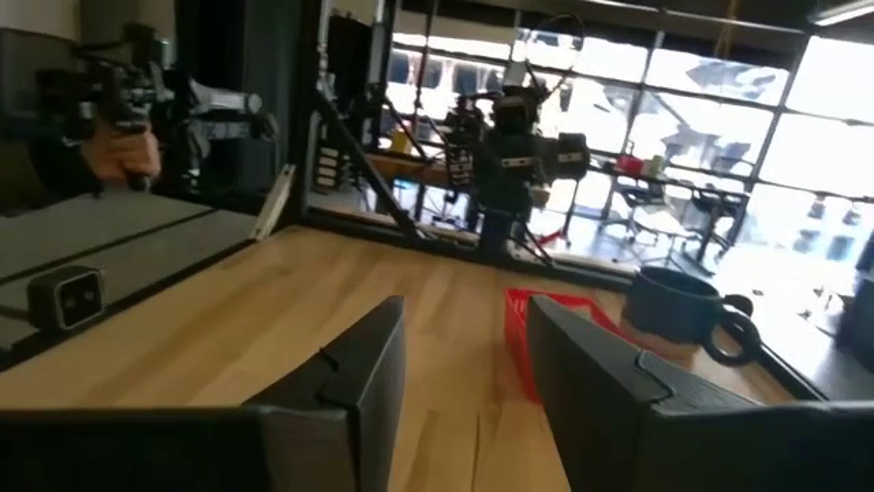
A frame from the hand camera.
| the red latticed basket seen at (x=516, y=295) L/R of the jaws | right |
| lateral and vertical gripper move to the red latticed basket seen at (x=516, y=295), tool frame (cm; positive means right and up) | 8.6, -18.6 |
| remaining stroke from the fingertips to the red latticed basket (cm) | 37.5 |
